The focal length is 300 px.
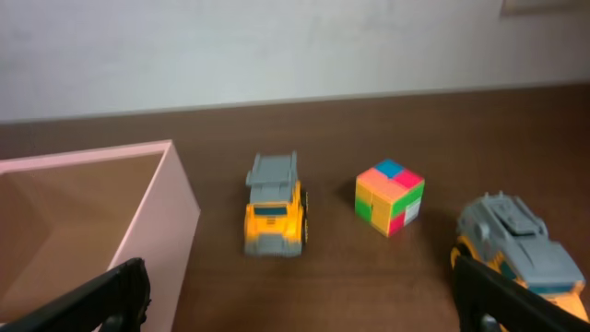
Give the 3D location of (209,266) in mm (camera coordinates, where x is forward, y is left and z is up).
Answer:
(305, 84, -103)

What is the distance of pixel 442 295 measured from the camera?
25.6 centimetres

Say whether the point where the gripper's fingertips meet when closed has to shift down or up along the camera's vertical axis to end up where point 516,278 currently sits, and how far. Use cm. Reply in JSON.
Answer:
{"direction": "down", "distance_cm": 4.2}

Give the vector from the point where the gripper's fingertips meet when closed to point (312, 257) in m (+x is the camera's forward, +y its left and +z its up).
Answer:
(0.206, -0.020, -0.058)

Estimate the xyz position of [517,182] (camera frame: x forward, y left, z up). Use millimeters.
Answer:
(358, -272, -21)

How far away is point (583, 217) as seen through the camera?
30.8 cm

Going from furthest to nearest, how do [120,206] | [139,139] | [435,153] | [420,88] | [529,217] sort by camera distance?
[420,88] → [139,139] → [435,153] → [120,206] → [529,217]

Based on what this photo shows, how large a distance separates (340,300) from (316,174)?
0.180 metres

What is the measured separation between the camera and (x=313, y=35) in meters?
0.545

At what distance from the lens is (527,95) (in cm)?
53.5

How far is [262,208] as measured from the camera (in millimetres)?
282

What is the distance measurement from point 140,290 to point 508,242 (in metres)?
0.237

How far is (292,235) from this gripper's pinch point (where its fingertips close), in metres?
0.188

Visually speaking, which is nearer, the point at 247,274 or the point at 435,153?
the point at 247,274

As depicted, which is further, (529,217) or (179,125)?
(179,125)

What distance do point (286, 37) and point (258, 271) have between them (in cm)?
42.5

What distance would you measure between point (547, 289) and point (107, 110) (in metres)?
0.750

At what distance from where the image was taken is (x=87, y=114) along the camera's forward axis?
65.0 cm

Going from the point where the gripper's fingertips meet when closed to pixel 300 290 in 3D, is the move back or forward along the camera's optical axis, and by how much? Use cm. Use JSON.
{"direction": "forward", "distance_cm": 17.8}

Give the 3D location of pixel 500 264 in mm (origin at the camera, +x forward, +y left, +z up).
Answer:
(214, -150, -72)

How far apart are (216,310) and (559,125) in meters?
0.537

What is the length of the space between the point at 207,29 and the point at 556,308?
59.7 cm

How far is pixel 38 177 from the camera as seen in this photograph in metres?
0.319

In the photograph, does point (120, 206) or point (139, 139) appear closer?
point (120, 206)

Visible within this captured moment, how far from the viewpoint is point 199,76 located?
594mm

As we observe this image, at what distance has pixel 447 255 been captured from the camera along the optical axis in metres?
0.287

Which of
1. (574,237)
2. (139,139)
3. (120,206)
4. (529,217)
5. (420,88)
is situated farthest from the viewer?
(420,88)
